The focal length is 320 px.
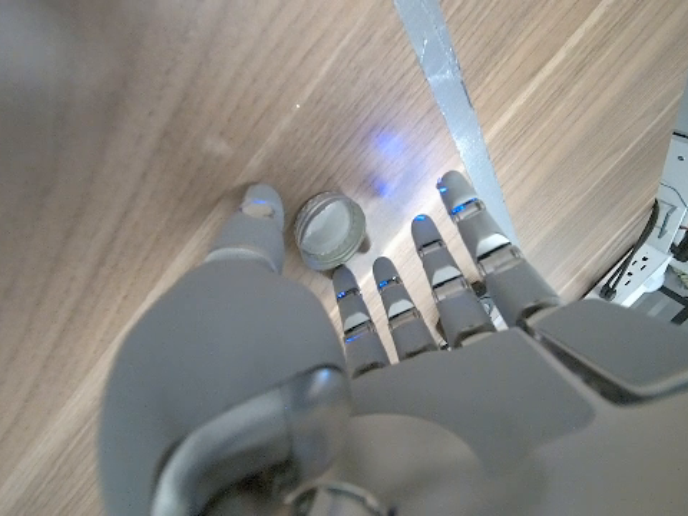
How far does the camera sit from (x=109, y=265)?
139 mm

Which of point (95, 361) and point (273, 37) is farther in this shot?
point (95, 361)

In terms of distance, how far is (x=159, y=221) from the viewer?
0.459 feet

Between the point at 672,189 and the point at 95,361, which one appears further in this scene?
the point at 672,189

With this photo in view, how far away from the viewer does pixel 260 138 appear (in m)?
0.14

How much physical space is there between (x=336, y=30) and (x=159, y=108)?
7.3 cm

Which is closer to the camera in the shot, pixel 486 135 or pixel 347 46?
pixel 347 46

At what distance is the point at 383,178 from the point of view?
18.3 centimetres

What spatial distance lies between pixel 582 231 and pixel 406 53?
0.34 metres

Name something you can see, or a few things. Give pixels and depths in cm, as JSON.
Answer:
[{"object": "cap", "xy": [328, 230], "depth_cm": 18.0}]

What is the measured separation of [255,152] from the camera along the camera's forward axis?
0.14m

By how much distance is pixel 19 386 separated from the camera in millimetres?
148

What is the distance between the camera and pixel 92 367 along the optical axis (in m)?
0.16

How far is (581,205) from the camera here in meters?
0.33

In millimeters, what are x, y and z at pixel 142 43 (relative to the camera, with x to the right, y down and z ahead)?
(-65, -63, 109)

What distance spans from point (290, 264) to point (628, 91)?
0.990 ft

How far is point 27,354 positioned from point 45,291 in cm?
3.2

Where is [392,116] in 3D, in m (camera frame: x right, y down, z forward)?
(0.025, -0.066, 0.166)
